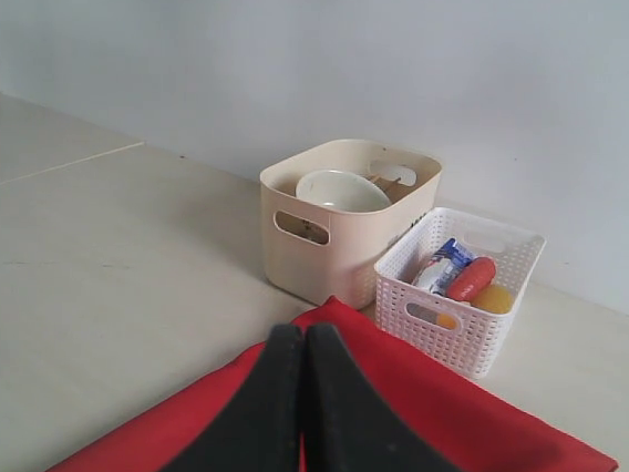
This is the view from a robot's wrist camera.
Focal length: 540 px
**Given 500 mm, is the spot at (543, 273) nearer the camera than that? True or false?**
false

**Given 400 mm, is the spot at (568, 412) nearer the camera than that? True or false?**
false

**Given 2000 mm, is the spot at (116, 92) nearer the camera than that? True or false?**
true

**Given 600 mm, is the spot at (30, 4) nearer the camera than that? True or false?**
false

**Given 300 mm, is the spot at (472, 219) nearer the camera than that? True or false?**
false

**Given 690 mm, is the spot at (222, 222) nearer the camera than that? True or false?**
false

